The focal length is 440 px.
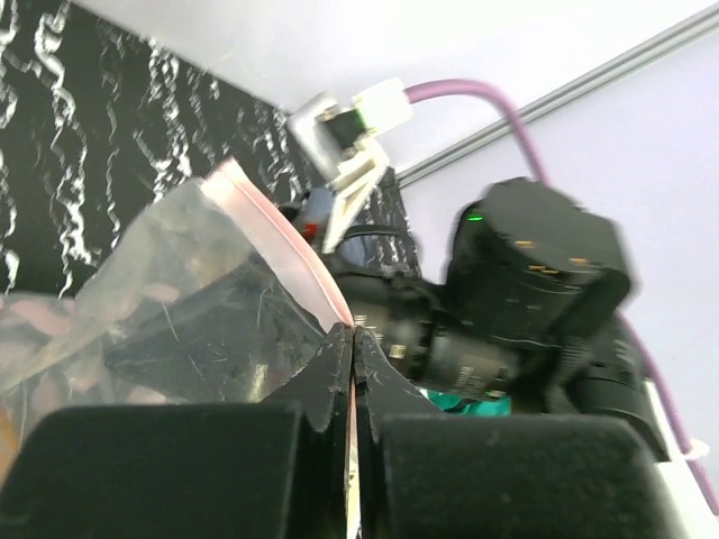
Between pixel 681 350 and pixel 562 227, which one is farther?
pixel 681 350

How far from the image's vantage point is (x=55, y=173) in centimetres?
42.9

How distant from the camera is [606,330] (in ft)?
0.767

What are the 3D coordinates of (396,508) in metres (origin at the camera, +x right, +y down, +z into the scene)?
(0.002, 0.016, 0.029)

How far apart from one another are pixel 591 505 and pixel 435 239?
102.6 cm

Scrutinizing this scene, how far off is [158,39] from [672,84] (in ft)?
2.814

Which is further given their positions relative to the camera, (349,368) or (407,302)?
(407,302)

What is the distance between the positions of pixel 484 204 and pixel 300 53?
0.592 m

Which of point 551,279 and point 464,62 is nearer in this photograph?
point 551,279

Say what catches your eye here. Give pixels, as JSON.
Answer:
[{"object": "bag", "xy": [191, 281]}]

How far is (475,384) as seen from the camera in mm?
220

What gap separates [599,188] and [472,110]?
0.293 metres

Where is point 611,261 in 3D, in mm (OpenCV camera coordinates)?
(98, -5, 170)

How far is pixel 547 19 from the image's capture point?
27.35 inches

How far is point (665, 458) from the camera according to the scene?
0.712 ft

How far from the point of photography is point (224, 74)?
0.671 meters

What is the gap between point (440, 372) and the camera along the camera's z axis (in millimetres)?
215

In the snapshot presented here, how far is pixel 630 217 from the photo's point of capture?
0.799m
